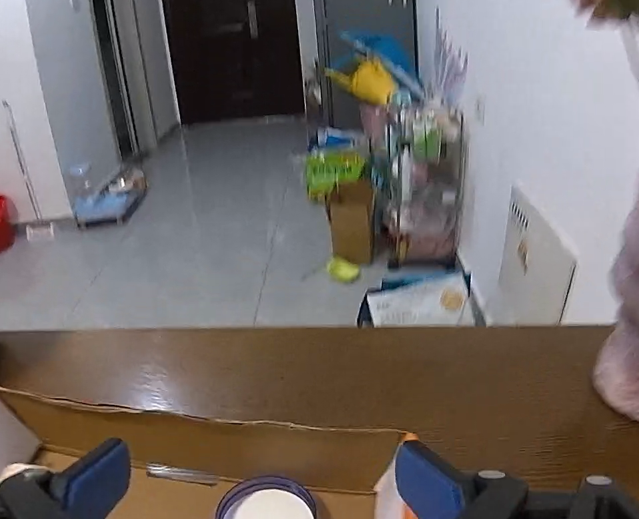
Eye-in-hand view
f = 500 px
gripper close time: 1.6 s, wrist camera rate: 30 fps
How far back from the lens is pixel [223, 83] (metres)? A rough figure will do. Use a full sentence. The photo places pixel [223, 83] at a depth of 4.4 m.
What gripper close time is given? The gripper close time is 1.6 s.
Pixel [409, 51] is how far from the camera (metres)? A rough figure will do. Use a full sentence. The depth of pixel [409, 51] is 2.6 m.
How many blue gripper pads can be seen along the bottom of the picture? Two
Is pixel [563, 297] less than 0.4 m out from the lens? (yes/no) no
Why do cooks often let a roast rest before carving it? Resting helps the meat hold on to its juices when it is cut.
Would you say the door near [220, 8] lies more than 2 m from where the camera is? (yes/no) yes
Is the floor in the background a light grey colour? Yes, the floor in the background is light grey.
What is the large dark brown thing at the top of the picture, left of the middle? A door
